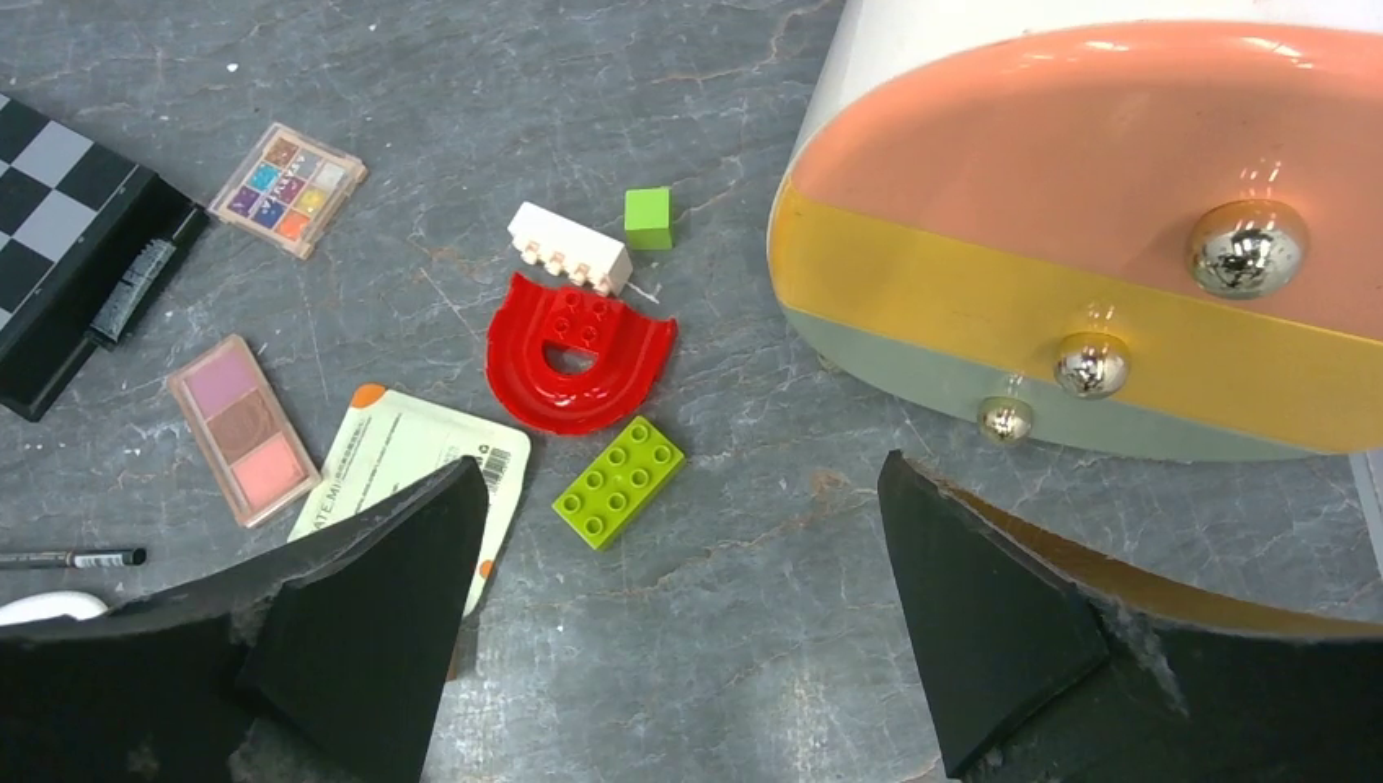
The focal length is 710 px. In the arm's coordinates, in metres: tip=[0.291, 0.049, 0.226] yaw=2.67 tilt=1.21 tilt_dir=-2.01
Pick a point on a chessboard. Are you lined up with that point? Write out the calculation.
Chessboard: at (88, 204)
Spot straight below the gripper: (720, 561)
Gap right in the image ≈ -0.357 m
Gap up in the image ≈ 0.198 m
Image right, in the arm's axes = (cos(yaw), sin(yaw)) = (cos(2.67), sin(2.67)) = (-0.891, 0.454)
Image up, in the arm's axes = (-sin(yaw), cos(yaw)) = (-0.454, -0.891)
Move = gap right × image right + gap up × image up = -0.357 × (-0.891, 0.454) + 0.198 × (-0.454, -0.891) = (0.228, -0.338) m
New position = tip + move = (0.291, 0.049) + (0.228, -0.338) = (0.519, -0.289) m
Distance to move = √(0.228² + (-0.338)²) = 0.408 m
Lined up (within 0.02 m)? 0.408 ≥ 0.02, so no
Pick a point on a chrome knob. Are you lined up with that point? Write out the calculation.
Chrome knob: at (1246, 253)
Spot straight below the gripper: (720, 561)
Gap right in the image ≈ 0.127 m
Gap up in the image ≈ 0.048 m
Image right, in the arm's axes = (cos(yaw), sin(yaw)) = (cos(2.67), sin(2.67)) = (-0.891, 0.454)
Image up, in the arm's axes = (-sin(yaw), cos(yaw)) = (-0.454, -0.891)
Move = gap right × image right + gap up × image up = 0.127 × (-0.891, 0.454) + 0.048 × (-0.454, -0.891) = (-0.135, 0.015) m
New position = tip + move = (0.291, 0.049) + (-0.135, 0.015) = (0.156, 0.064) m
Distance to move = √((-0.135)² + 0.015²) = 0.136 m
Lined up (within 0.02 m)? 0.136 ≥ 0.02, so no
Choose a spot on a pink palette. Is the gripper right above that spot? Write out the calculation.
Pink palette: at (247, 439)
Spot straight below the gripper: (720, 561)
Gap right in the image ≈ -0.257 m
Gap up in the image ≈ 0.065 m
Image right, in the arm's axes = (cos(yaw), sin(yaw)) = (cos(2.67), sin(2.67)) = (-0.891, 0.454)
Image up, in the arm's axes = (-sin(yaw), cos(yaw)) = (-0.454, -0.891)
Move = gap right × image right + gap up × image up = -0.257 × (-0.891, 0.454) + 0.065 × (-0.454, -0.891) = (0.199, -0.175) m
New position = tip + move = (0.291, 0.049) + (0.199, -0.175) = (0.490, -0.126) m
Distance to move = √(0.199² + (-0.175)²) = 0.265 m
Lined up (within 0.02 m)? 0.265 ≥ 0.02, so no
